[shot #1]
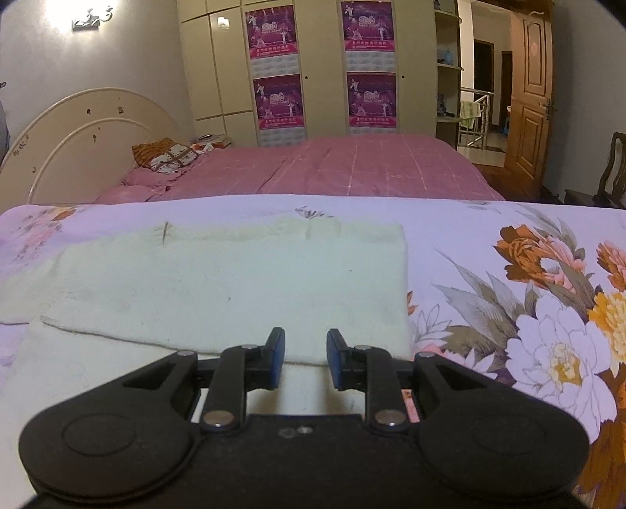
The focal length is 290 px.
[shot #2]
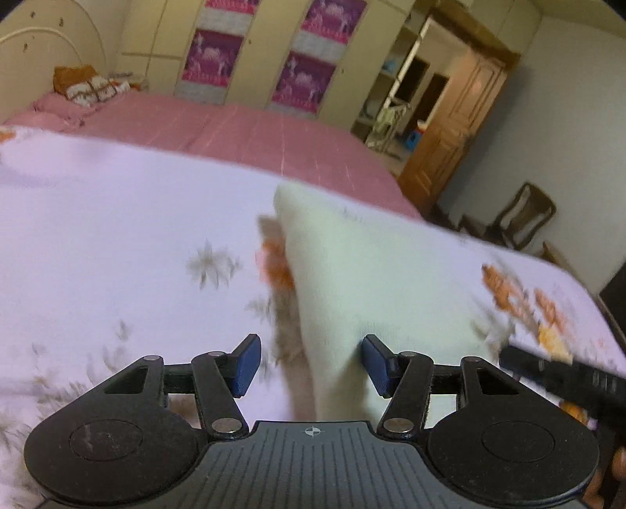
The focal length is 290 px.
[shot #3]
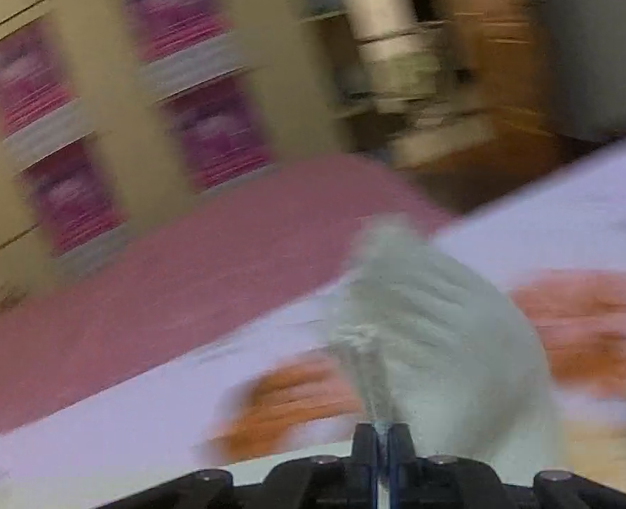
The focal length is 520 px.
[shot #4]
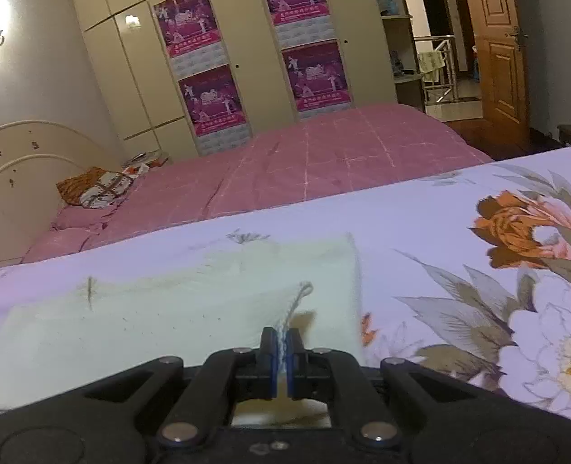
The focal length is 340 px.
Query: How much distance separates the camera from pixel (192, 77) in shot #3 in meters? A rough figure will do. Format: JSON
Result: {"value_m": 2.34}
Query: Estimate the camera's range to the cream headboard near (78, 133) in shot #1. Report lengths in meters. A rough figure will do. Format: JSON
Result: {"value_m": 1.07}
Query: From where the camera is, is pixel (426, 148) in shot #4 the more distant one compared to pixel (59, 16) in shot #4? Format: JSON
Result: {"value": false}
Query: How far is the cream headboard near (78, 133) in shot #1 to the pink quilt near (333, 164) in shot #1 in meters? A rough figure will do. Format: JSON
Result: {"value_m": 1.38}
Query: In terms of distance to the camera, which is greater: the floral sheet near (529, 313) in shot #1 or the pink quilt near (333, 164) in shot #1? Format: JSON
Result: {"value": "pink quilt"}
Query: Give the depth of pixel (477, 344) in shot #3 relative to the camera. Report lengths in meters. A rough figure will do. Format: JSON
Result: {"value_m": 0.17}
